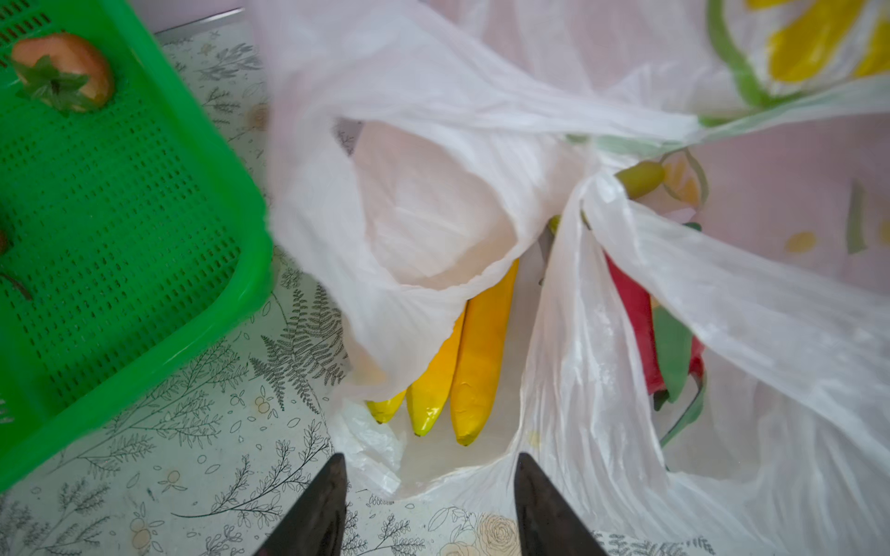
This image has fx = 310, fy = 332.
Operator: Do I correct left or right to get aligned with the green basket @ x=134, y=207?
Robot: Left
Operator: Please tell me the depth of the green basket @ x=134, y=207 as seen from the camera.
Robot: 0.280 meters
Operator: wrist camera vertical offset from the gripper axis to the green basket @ x=134, y=207
Robot: Up by 0.026 meters
